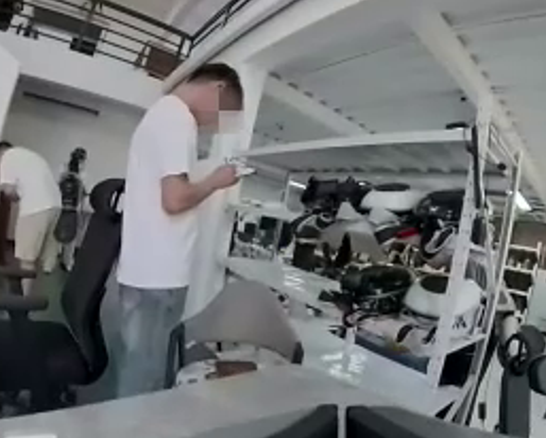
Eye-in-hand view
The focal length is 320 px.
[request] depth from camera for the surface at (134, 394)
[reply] 1.11 m
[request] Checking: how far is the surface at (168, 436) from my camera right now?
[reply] 0.45 m
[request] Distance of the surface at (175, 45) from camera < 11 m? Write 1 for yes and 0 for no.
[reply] 1
